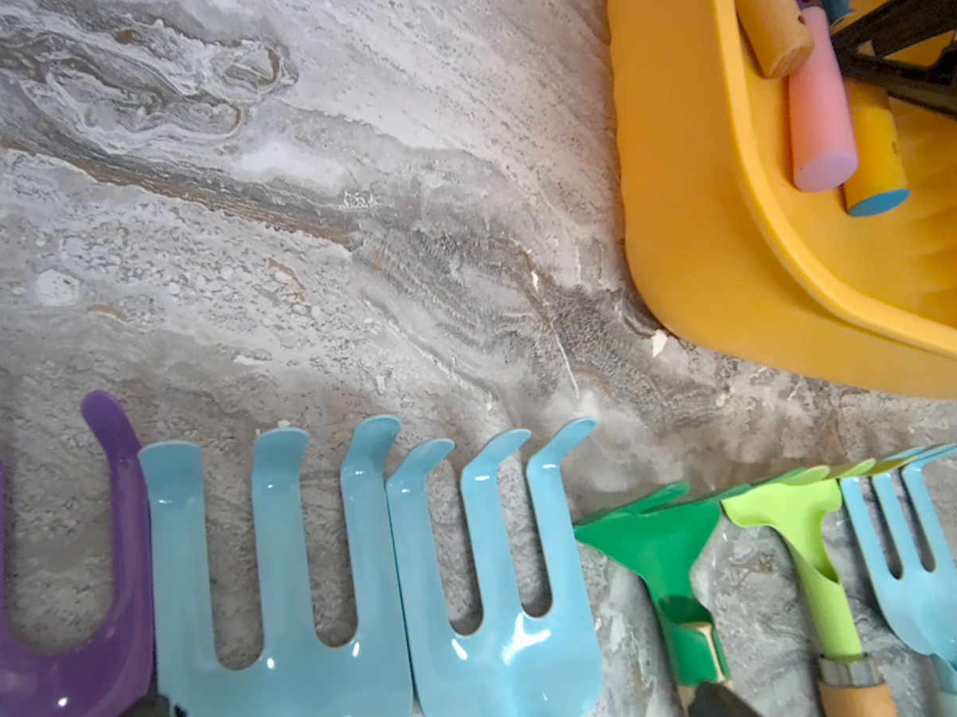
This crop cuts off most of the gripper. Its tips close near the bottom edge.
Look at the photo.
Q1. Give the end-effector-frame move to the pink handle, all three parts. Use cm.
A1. 19.0 right, 10.1 up and 23.7 forward

